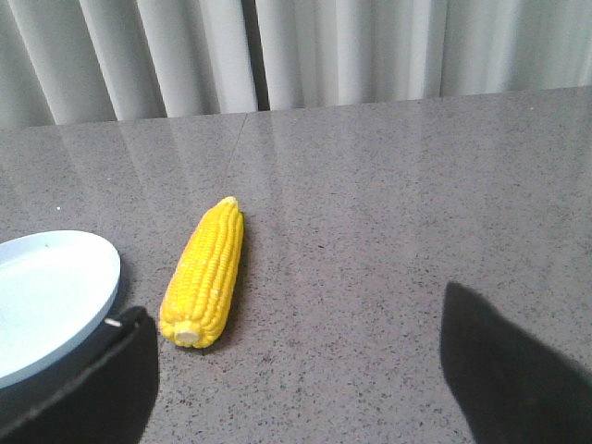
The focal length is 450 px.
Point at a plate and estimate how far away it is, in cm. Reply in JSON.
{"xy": [58, 275], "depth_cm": 43.7}
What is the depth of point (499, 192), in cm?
48.8
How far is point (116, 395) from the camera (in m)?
0.092
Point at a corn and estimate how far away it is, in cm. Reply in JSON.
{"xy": [196, 302], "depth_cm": 33.1}
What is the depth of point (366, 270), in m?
0.405
